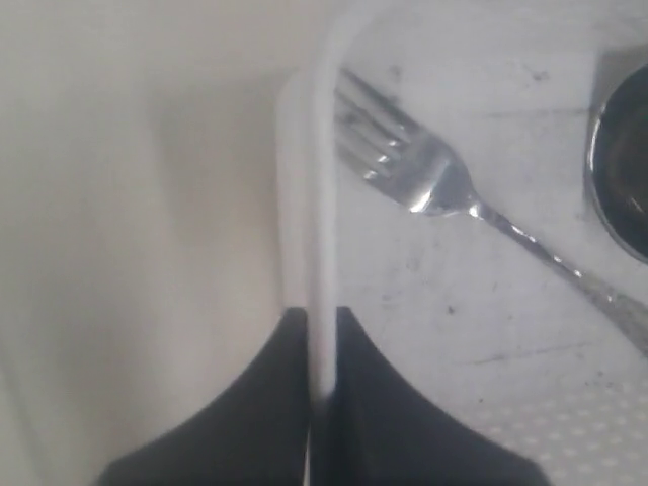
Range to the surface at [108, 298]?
~6.8 inches
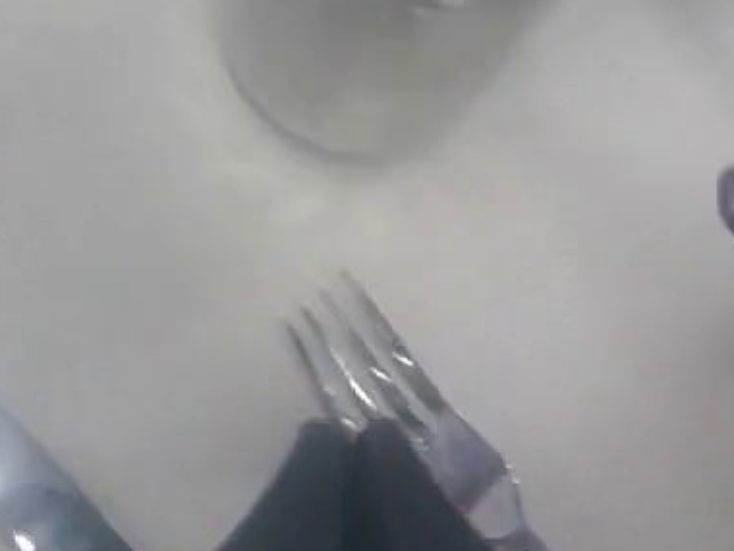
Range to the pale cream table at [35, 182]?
~8.4 inches
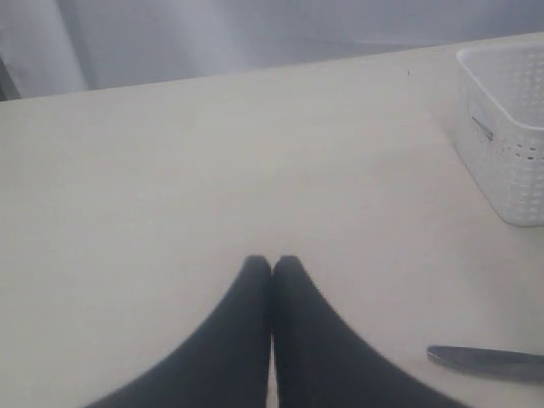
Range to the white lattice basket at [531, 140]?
~13.2 inches
